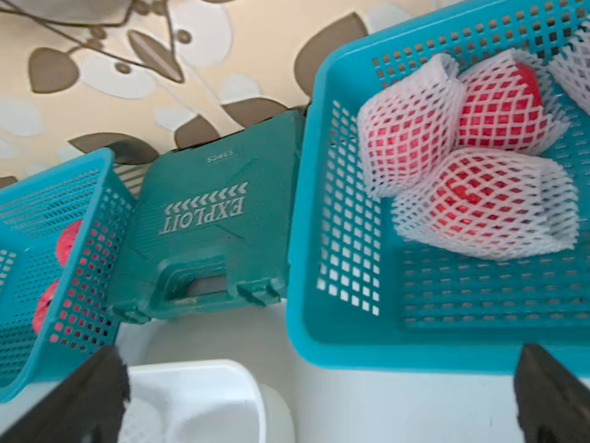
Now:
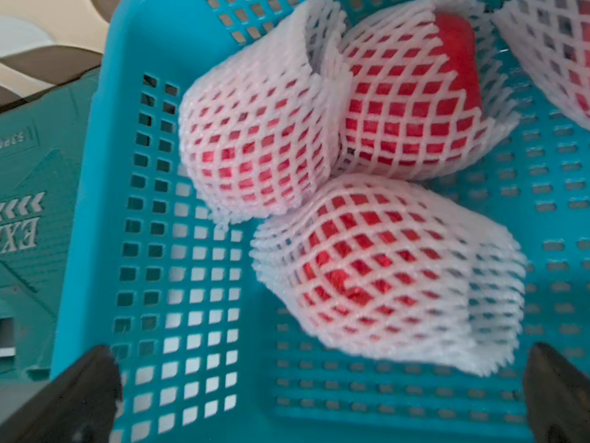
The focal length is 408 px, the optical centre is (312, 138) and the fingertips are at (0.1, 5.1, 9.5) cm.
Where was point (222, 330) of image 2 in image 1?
[371, 264]
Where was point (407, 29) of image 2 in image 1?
[496, 65]
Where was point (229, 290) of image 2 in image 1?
[374, 241]
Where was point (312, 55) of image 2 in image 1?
[447, 74]
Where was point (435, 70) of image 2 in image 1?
[514, 84]
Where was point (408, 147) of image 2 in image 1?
[499, 131]
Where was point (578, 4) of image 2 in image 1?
out of view
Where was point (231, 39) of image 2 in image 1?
[383, 85]
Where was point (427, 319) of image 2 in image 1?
[518, 218]
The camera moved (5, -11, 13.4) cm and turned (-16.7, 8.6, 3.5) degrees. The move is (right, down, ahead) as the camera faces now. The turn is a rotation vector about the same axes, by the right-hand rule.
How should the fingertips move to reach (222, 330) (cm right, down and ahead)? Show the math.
Match in image 1: (371, 264)
Lens distortion: small
With the camera's turn undone = (371, 264) rotated by (16.7, -8.6, -3.5) degrees = (311, 139)
Shift in y = 139 - 330 = -191 px
Pixels from centre = 139 - 138 = 1 px
Depth = (focal length * move down - pixels from centre * move ahead) / shift = (408 * (-11) - 1 * 13.4) / (-191) = (-4488 - 13.4) / (-191) = -4501.4 / (-191) = 23.6 cm
Right of the camera ≈ -5.2 cm
Down from the camera ≈ 10.4 cm
Offset = (right, down, depth) - fingertips = (-5.2, 10.4, 23.6) - (0.1, 5.1, 9.5) = (-5.3, 5.3, 14.1) cm
Between the fingers? no
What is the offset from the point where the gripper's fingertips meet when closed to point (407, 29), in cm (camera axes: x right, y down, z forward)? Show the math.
Match in image 1: (496, 65)
Lens distortion: small
With the camera's turn undone = (496, 65) rotated by (16.7, -8.6, -3.5) degrees = (432, -71)
Shift in y = -71 - 29 = -100 px
Pixels from centre = -71 - 138 = -209 px
Depth = (focal length * move down - pixels from centre * move ahead) / shift = (408 * (-11) - (-209) * 13.4) / (-100) = (-4488 - (-2800.6)) / (-100) = -1687.4 / (-100) = 16.9 cm
Right of the camera ≈ 3.9 cm
Down from the camera ≈ -4.2 cm
Offset = (right, down, depth) - fingertips = (3.9, -4.2, 16.9) - (0.1, 5.1, 9.5) = (3.8, -9.3, 7.4) cm
Between the fingers? no
